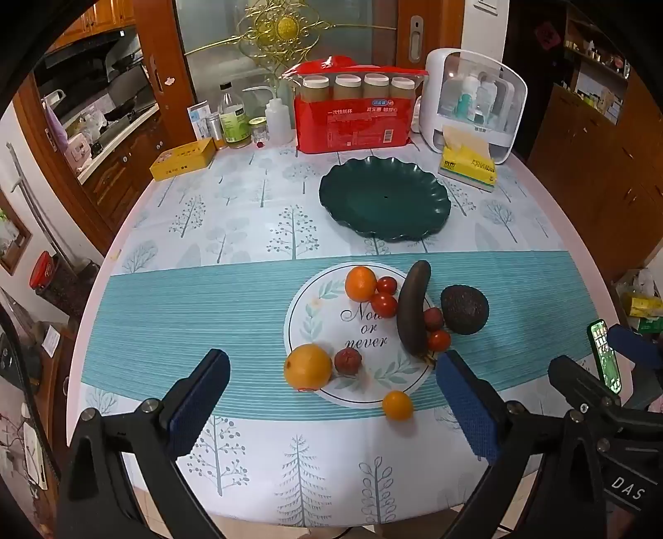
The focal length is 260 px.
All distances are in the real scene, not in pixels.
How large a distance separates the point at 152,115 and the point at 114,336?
189.2 cm

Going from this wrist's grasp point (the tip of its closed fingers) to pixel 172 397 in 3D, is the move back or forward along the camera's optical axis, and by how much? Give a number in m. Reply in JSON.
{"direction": "back", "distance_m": 0.061}

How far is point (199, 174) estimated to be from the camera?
0.55 meters

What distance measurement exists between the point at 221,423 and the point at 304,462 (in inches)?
4.28

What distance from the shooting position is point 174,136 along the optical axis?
0.63 meters

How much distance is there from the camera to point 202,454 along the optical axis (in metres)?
0.23

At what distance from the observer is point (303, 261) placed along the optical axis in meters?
0.38

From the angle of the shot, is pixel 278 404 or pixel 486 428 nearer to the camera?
pixel 486 428

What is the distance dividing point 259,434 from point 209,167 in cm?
61.4

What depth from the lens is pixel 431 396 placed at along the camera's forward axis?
264 millimetres

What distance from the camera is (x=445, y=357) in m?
0.10

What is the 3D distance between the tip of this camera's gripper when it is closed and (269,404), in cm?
18.8

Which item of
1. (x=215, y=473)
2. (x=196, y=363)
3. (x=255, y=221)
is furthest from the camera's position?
(x=255, y=221)

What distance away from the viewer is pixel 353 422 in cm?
25.4

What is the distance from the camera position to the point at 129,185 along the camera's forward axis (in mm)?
1151

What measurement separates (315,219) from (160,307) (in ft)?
0.98

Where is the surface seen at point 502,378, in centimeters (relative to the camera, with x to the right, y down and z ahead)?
(23.0, 13.0, 26.4)

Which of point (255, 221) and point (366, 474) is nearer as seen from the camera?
point (366, 474)

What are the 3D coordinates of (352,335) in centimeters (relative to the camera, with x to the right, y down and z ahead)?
(2.9, 6.8, 31.3)

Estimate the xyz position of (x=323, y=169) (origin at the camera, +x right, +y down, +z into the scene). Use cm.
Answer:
(-1.3, -24.2, 51.7)

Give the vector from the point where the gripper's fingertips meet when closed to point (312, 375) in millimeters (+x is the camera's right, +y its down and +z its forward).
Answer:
(-17, 61, 117)

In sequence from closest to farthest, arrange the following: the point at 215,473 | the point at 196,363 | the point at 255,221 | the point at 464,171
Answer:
1. the point at 215,473
2. the point at 196,363
3. the point at 255,221
4. the point at 464,171

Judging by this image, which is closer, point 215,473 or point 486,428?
point 486,428

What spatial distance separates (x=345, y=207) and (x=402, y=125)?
30.0 centimetres

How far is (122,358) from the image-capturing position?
0.953 feet

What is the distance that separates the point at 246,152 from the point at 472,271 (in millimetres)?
598

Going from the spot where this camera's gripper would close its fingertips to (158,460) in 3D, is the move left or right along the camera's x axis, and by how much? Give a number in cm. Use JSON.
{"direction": "left", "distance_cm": 4.5}
